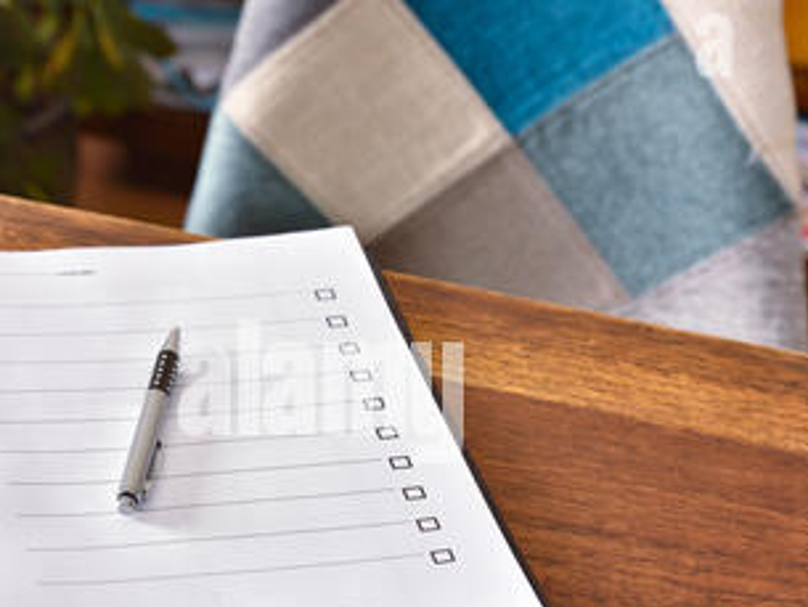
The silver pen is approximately 0.4 inches in width.
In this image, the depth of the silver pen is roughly 41.0 inches.
